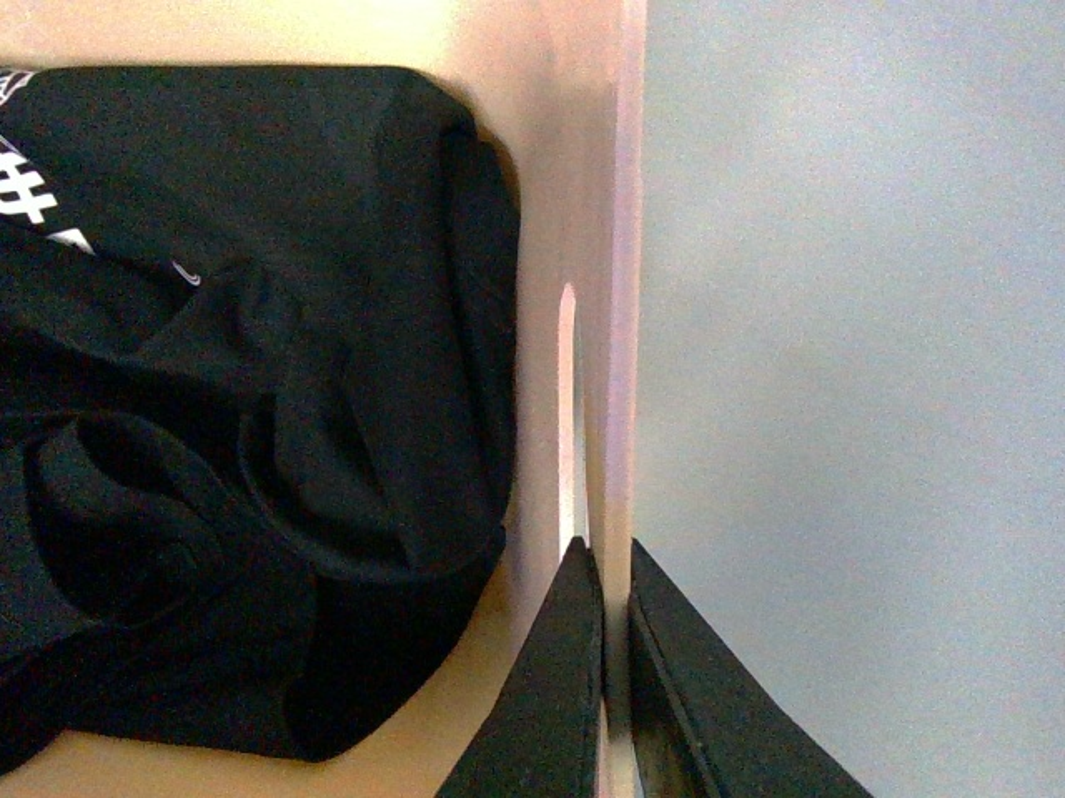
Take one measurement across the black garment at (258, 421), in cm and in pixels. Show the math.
True span ≈ 22.4 cm
Endpoints: (258, 68), (258, 752)
Span in pixels = 752 − 68 = 684 px
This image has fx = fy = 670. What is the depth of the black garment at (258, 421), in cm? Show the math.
Depth = focal length × true span ÷ span in pixels = 670 × 22.4 ÷ 684 = 21.9 cm
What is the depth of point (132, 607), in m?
0.232
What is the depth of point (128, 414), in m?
0.229
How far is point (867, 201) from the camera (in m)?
0.326
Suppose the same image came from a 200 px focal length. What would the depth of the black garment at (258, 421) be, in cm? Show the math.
Depth = focal length × true span ÷ span in pixels = 200 × 22.4 ÷ 684 = 6.5 cm
